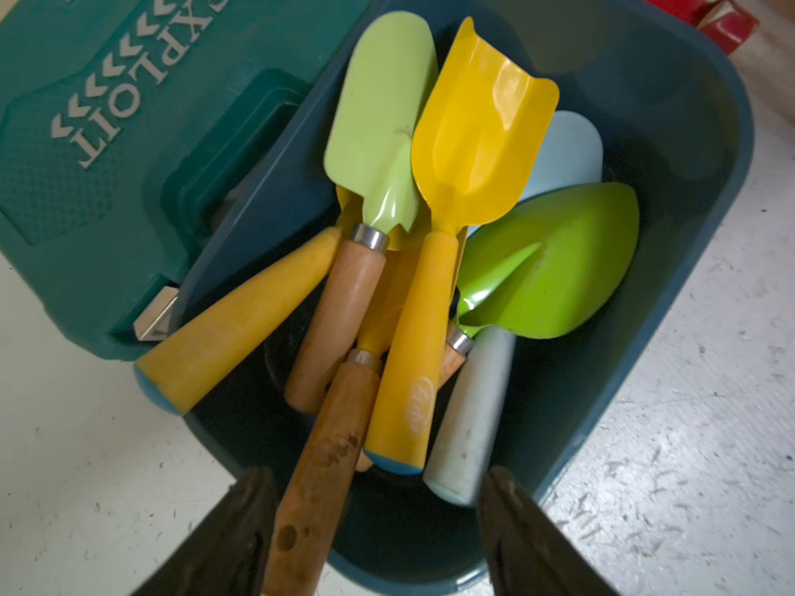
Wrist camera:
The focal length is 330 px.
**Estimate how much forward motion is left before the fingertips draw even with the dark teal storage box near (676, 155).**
101 millimetres

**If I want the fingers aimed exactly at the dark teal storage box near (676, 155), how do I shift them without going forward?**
137 millimetres to the right, 73 millimetres up

